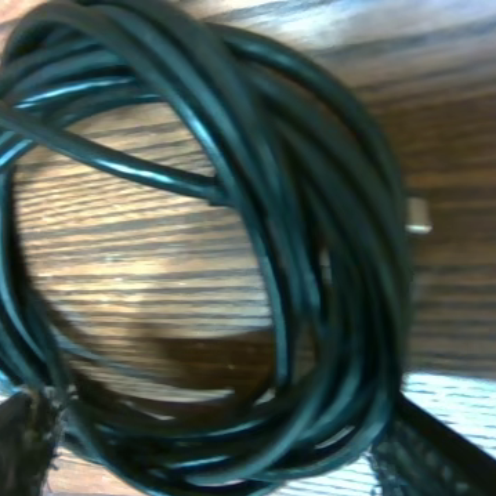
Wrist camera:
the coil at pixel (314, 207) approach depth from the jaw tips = 0.3 inches
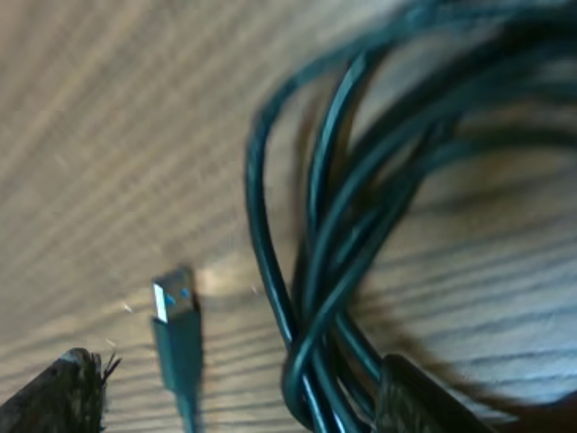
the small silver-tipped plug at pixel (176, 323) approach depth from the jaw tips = 2.5 inches
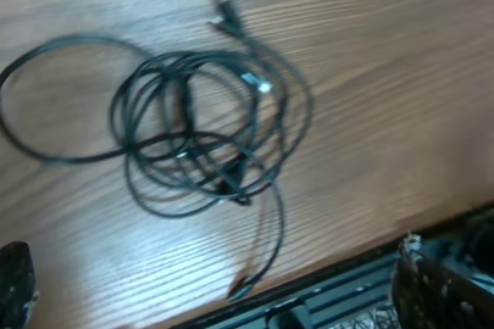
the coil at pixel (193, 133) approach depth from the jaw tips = 10.0 inches
